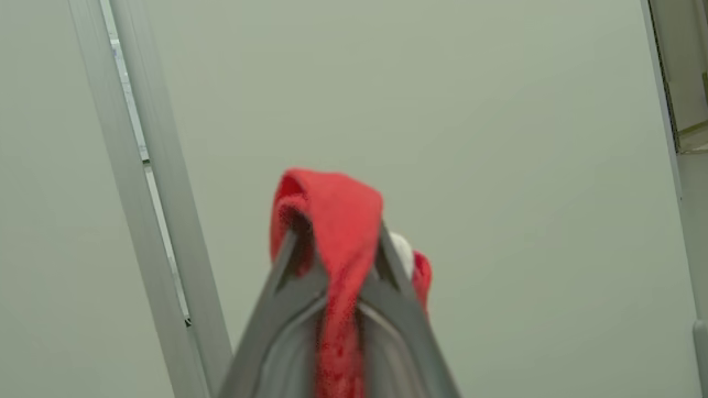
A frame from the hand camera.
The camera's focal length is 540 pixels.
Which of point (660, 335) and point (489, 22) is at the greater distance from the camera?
point (660, 335)
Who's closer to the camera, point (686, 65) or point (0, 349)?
point (0, 349)
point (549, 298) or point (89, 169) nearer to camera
point (89, 169)
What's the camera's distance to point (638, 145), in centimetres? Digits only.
107.9
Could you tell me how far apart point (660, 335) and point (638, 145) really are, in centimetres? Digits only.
37.5
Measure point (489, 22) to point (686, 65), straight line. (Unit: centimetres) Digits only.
392.6
